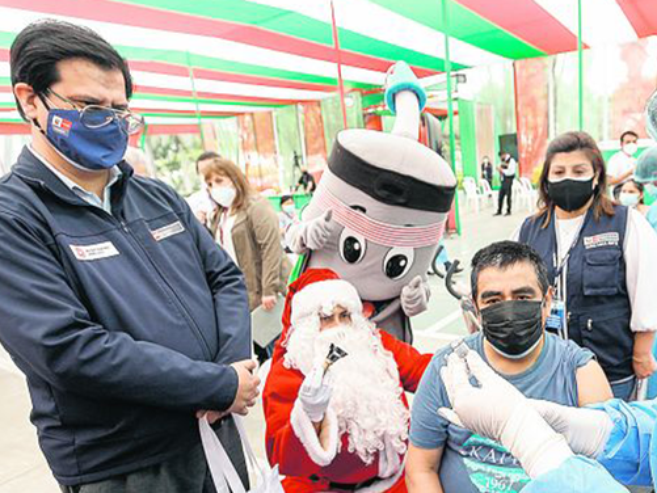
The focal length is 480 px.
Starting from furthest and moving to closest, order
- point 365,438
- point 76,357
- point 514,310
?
point 365,438 > point 514,310 > point 76,357

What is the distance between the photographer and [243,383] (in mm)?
1181

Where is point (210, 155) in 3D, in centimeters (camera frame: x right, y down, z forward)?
(-85, -66, 346)

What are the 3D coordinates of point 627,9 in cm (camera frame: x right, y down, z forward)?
(276, -218, 433)

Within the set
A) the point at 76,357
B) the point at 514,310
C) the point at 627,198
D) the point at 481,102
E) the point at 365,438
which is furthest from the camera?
the point at 481,102

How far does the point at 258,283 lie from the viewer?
3.16 meters

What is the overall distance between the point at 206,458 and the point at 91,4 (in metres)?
3.87

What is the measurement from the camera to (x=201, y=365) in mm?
1127

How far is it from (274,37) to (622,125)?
411 centimetres

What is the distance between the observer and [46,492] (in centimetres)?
256

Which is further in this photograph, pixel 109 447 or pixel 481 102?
pixel 481 102

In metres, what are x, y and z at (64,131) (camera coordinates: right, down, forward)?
(-0.62, -0.27, 1.15)

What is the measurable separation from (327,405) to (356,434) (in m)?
0.22

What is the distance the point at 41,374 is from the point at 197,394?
335mm

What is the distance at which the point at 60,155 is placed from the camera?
1.18 meters

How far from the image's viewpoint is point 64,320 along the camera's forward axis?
1014 millimetres

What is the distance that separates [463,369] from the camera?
45.7 inches

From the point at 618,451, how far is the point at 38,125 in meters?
1.53

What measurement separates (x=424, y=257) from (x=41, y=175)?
4.23ft

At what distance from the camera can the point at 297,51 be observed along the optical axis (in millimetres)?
5393

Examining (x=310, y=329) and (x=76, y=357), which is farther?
(x=310, y=329)

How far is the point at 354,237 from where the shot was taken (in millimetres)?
1785

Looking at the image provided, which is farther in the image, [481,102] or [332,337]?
[481,102]
